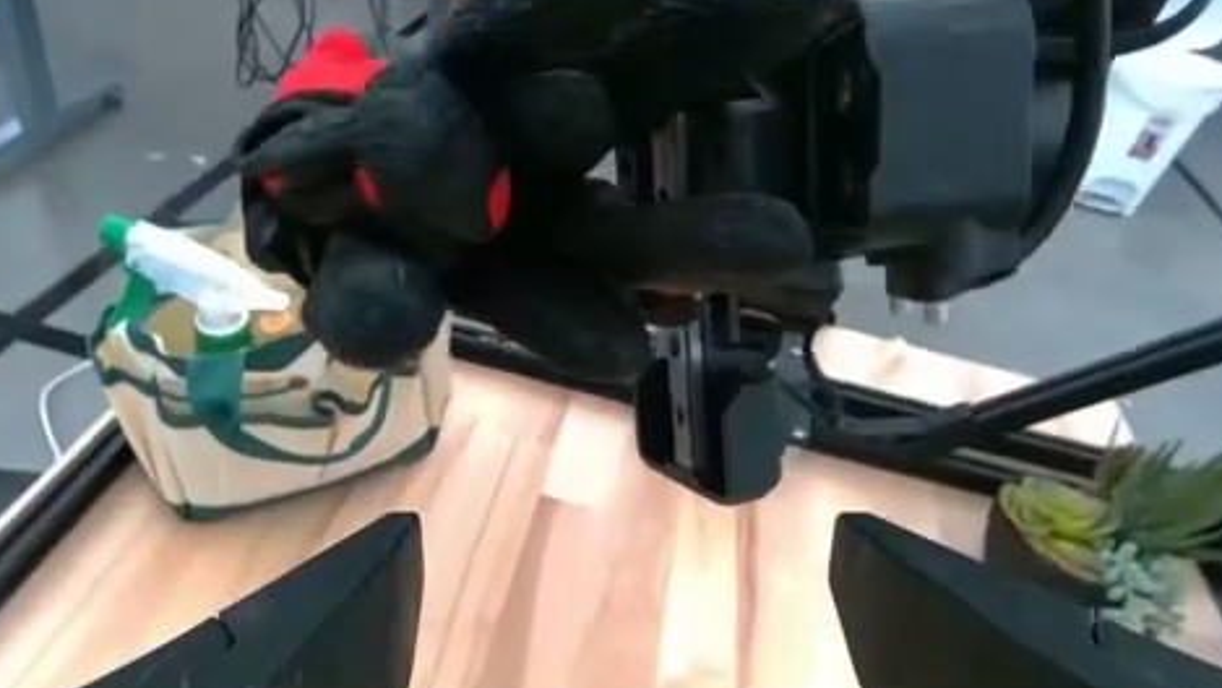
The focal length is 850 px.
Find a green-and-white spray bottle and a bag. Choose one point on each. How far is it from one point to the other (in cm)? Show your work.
Green-and-white spray bottle: at (191, 272), depth ≈ 42.2 cm
Bag: at (267, 420), depth ≈ 43.2 cm
Gap across the image ≈ 8.3 cm
Depth gap = 43.2 - 42.2 = 1.0 cm
Straight-line distance = √(gap across the image² + depth gap²) = √(8.3² + 1.0²) = 8.4 cm
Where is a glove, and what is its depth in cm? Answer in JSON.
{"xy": [428, 209], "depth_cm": 15.9}
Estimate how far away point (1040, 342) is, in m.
2.573
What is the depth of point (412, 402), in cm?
51.9
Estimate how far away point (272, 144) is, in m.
0.183
